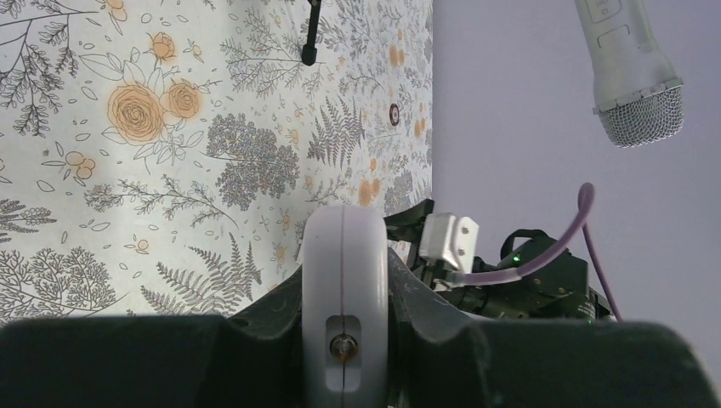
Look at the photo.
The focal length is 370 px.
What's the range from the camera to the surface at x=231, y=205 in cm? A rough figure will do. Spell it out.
Thirty-three centimetres

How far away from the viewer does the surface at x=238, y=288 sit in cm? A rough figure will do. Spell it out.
Thirty-five centimetres

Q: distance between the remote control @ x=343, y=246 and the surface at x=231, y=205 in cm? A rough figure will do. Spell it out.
Twenty-nine centimetres

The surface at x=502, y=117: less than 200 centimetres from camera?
Yes

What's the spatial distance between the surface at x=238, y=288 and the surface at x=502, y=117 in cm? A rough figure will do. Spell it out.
Seventy-one centimetres

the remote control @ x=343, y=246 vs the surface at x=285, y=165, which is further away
The surface at x=285, y=165

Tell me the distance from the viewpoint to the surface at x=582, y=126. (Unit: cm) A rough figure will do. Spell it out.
Seventy-seven centimetres

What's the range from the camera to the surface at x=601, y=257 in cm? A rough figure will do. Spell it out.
Seventy-nine centimetres

